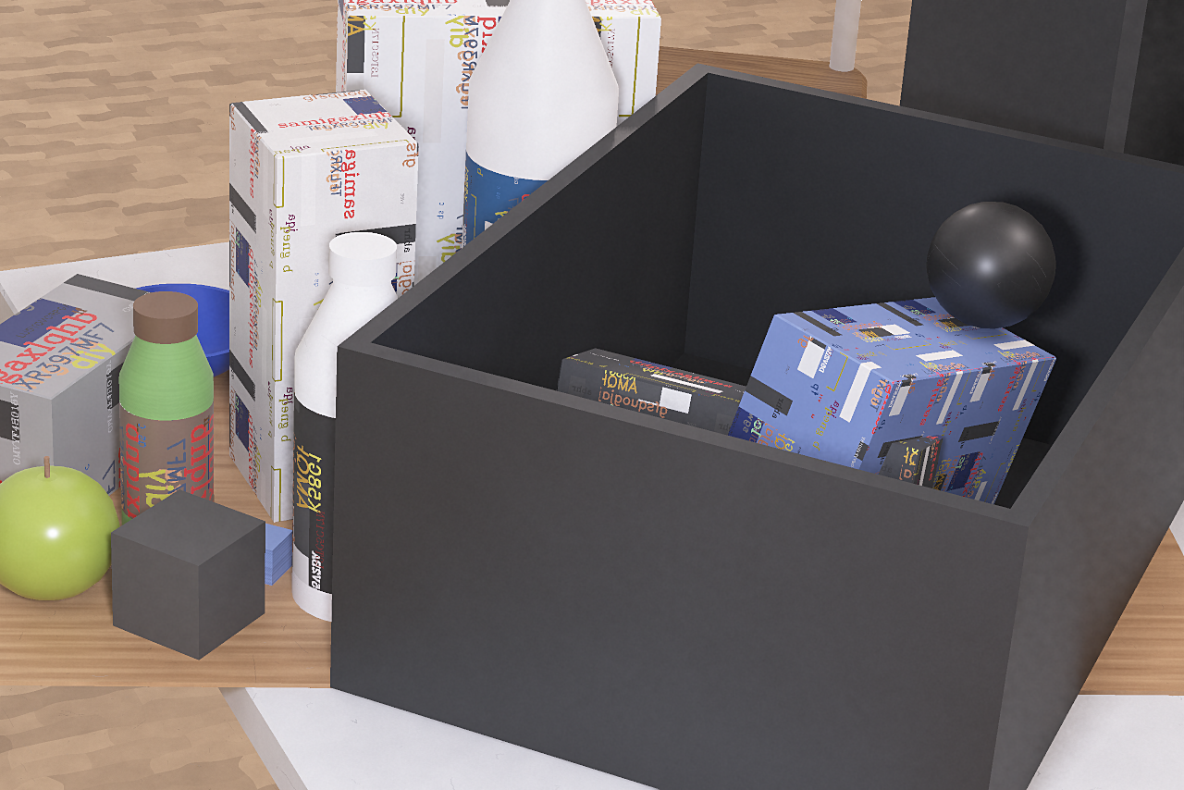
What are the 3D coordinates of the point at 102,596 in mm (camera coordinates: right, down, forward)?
(-229, 94, 1290)

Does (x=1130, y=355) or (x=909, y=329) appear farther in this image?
(x=909, y=329)

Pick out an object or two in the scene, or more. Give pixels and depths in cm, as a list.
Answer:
- bottle (165,406): 129.1 cm
- cube (188,573): 122.9 cm

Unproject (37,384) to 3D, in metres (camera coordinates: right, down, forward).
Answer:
(-0.263, -0.005, 1.310)

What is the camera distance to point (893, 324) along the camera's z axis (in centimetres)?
130.0

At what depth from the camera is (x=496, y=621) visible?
3.868ft

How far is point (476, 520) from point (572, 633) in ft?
0.205

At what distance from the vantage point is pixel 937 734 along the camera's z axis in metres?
1.109

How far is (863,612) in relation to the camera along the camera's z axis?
1.100m

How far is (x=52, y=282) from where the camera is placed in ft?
5.226

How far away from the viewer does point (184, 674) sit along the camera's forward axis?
1.235 metres

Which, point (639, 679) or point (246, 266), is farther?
point (246, 266)

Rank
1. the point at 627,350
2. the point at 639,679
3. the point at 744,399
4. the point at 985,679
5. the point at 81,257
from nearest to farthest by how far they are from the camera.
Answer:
the point at 985,679 < the point at 639,679 < the point at 744,399 < the point at 627,350 < the point at 81,257

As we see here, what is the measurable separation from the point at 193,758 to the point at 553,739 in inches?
59.93

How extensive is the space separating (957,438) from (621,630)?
0.229 meters

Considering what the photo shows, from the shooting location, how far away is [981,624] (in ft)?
3.543

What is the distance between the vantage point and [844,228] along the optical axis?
58.11 inches

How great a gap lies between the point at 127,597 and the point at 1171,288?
0.496 m
